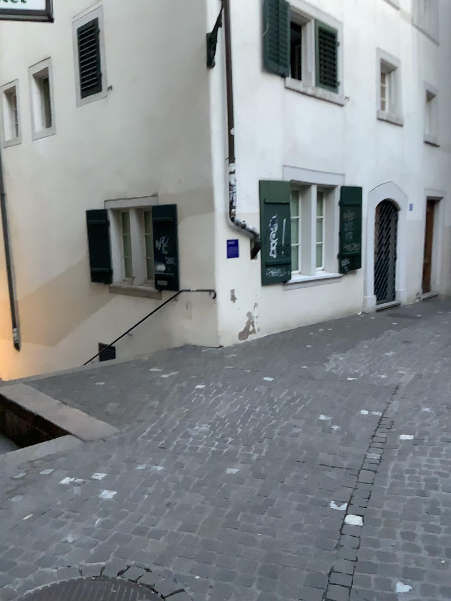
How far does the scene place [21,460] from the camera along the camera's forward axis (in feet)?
12.2

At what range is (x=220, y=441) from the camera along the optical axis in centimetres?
394

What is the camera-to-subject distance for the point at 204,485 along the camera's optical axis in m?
3.18

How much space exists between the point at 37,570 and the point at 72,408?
2.66 m

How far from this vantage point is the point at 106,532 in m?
2.61

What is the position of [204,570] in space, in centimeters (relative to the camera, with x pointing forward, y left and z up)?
(231, 9, -127)

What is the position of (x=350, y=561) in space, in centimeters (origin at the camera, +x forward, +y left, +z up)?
(240, -60, -128)

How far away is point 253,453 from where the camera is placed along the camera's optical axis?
371cm

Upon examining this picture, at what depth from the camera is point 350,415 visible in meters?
4.53

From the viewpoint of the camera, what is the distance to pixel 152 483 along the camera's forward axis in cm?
322

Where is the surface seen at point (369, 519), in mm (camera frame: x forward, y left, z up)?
(2799, -806, -1258)

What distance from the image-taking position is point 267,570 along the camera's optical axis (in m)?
2.32

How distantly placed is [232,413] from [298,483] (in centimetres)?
143

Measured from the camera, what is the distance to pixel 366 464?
3.52 meters
